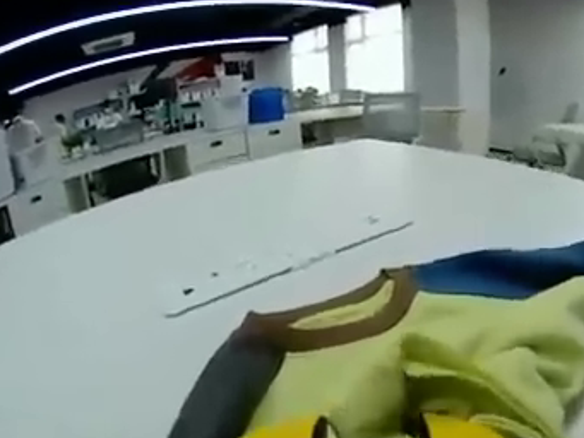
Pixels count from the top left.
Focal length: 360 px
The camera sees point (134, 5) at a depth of 397 centimetres.
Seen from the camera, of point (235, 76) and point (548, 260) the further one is point (235, 76).
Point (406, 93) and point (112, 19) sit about 475 centimetres from each other.
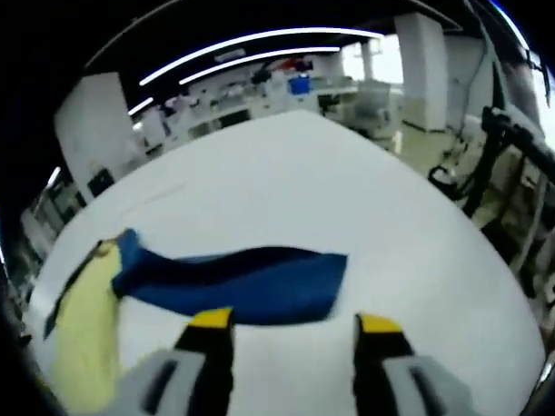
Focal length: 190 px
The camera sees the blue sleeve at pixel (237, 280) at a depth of 17 centimetres.
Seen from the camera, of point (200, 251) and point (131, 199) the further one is point (131, 199).
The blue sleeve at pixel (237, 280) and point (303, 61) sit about 566 centimetres from each other.
